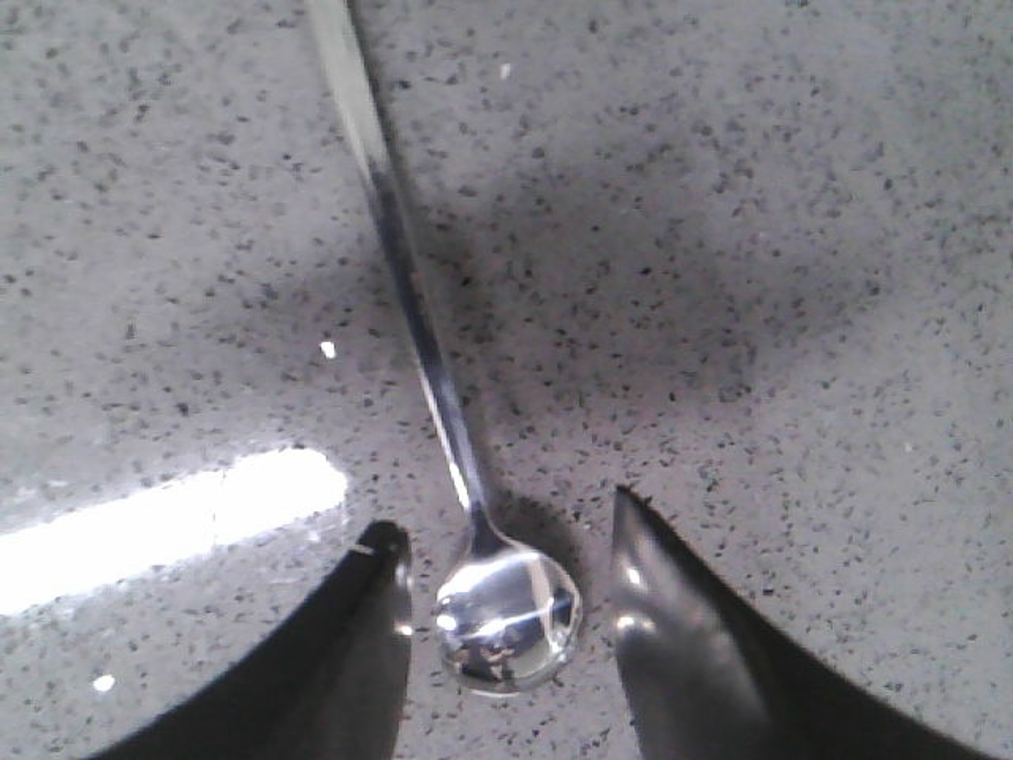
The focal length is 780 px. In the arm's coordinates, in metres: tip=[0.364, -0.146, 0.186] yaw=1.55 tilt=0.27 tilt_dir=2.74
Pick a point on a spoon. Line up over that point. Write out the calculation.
Spoon: pixel (477, 540)
Going straight down, the gripper lands at: (486, 459)
Offset right in the picture ≈ -0.004 m
Offset up in the picture ≈ -0.020 m
Picture right, in the arm's axes = (cos(yaw), sin(yaw)) = (cos(1.55), sin(1.55)) = (0.021, 1.000)
Picture up, in the arm's axes = (-sin(yaw), cos(yaw)) = (-1.000, 0.021)
Move = offset right × picture right + offset up × picture up = -0.004 × (0.021, 1.000) + (-0.020) × (-1.000, 0.021) = (0.020, -0.004) m
New position = tip + move = (0.364, -0.146) + (0.020, -0.004) = (0.384, -0.150) m
Length of the move = √(0.020² + (-0.004)²) = 0.02040 m
Lined up to begin with (within 0.02 m)? 0.02040 ≥ 0.02, so no
